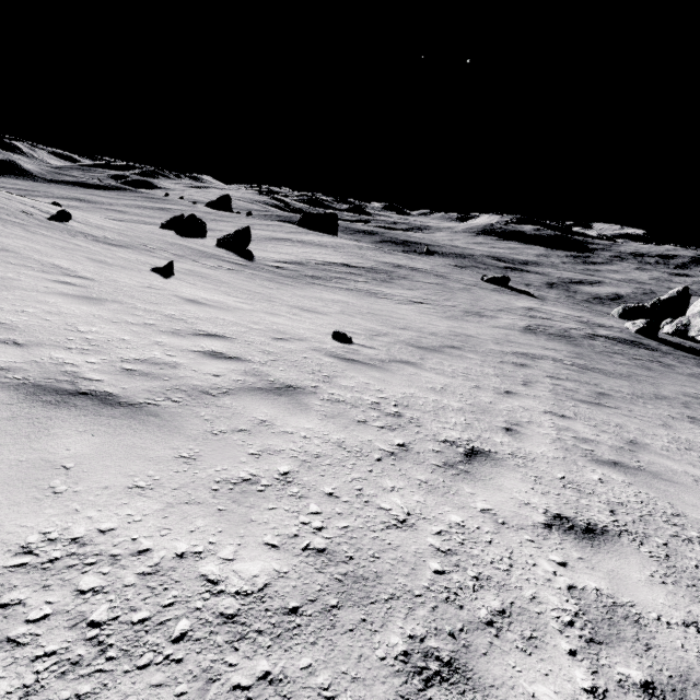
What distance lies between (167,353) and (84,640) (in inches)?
132

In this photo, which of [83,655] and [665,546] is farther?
[665,546]

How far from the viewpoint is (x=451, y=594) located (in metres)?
1.76

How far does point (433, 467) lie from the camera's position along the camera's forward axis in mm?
3080

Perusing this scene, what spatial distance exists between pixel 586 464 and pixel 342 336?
527 centimetres

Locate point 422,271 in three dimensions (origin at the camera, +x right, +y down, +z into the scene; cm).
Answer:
(790, -850, 3803)

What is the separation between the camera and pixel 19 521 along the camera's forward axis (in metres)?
1.48

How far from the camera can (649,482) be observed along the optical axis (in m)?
4.14

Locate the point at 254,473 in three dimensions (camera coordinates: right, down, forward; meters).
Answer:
(-0.63, 0.81, 2.30)

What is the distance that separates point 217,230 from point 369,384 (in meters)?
59.1

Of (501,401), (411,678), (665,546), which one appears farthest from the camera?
(501,401)

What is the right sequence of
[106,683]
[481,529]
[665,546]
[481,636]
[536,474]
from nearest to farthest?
[106,683]
[481,636]
[481,529]
[665,546]
[536,474]

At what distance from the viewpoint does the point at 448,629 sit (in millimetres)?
1547

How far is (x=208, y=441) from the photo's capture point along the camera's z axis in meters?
2.52

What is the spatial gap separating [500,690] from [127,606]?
56.9 inches

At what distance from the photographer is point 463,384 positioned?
6859 mm

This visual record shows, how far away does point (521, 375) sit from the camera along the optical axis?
367 inches

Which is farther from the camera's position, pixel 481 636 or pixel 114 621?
pixel 481 636

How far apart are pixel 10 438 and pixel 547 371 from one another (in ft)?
39.0

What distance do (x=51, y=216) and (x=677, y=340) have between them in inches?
1764

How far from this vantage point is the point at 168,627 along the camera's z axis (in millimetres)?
1240

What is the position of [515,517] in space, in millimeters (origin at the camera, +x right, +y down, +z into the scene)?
(1248, 1265, 2637)

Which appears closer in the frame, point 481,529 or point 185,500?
point 185,500
